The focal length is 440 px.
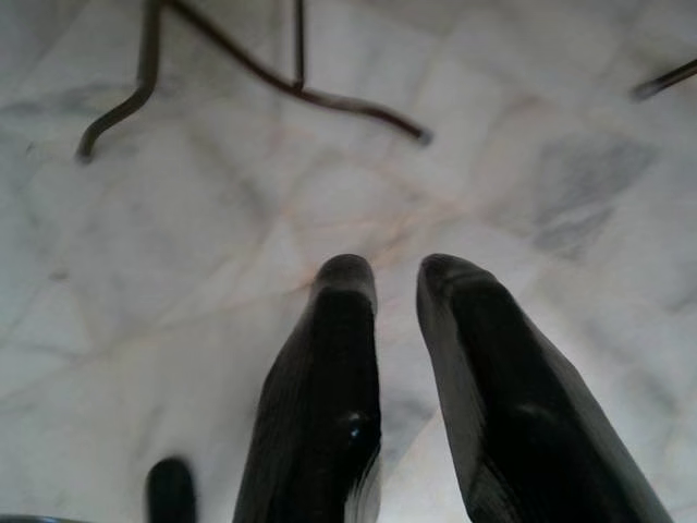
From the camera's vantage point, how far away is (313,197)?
30.41 inches

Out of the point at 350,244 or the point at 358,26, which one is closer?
the point at 350,244

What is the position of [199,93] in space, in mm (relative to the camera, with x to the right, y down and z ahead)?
(-289, -319, 845)

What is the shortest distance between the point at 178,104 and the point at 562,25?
74.2cm

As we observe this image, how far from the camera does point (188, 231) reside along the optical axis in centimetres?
78.4

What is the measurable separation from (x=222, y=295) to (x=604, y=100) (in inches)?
29.81

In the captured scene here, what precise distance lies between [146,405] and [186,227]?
0.305 meters

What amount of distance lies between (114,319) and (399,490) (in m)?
0.542

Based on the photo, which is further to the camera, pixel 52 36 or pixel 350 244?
pixel 52 36

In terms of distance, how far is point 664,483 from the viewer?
59.2cm

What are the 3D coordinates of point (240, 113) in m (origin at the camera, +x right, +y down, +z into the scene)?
(-0.206, -0.273, 0.826)

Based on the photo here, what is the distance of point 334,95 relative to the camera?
819 mm

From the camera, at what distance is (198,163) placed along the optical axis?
0.812m

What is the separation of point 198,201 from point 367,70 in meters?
0.396

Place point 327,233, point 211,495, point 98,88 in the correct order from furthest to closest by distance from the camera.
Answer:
point 98,88, point 327,233, point 211,495

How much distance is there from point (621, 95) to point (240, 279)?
0.750m

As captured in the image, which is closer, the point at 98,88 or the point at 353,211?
the point at 353,211

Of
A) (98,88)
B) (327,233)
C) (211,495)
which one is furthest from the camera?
(98,88)

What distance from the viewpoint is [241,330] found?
71.4cm

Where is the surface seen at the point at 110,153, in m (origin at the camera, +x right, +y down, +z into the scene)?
(-0.455, -0.201, 0.833)

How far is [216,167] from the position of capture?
2.647ft

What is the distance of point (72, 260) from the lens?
794 millimetres

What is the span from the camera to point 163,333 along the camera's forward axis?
735 mm
